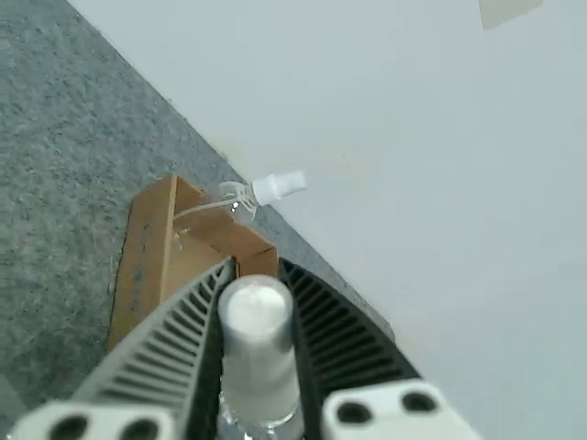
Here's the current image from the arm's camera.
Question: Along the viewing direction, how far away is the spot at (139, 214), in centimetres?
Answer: 31.4 centimetres

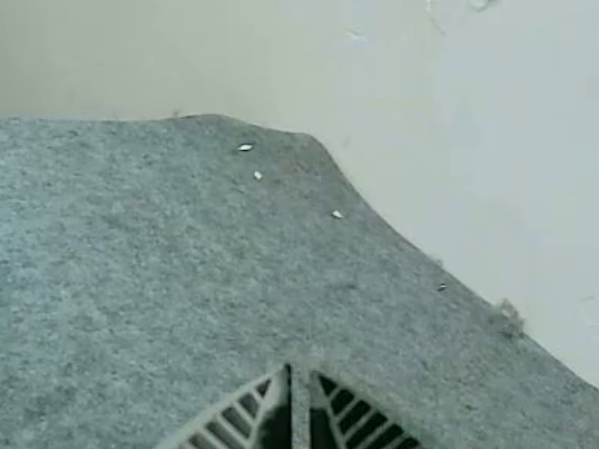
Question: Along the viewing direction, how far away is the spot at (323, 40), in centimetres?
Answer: 55.5 centimetres

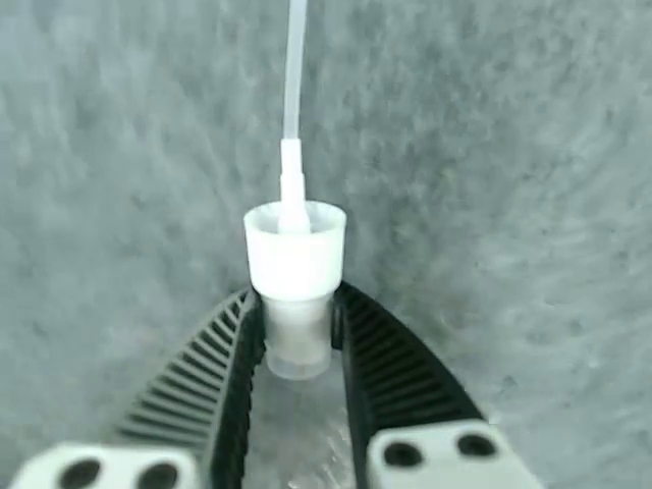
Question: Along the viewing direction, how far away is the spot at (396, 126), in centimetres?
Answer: 11.1 centimetres

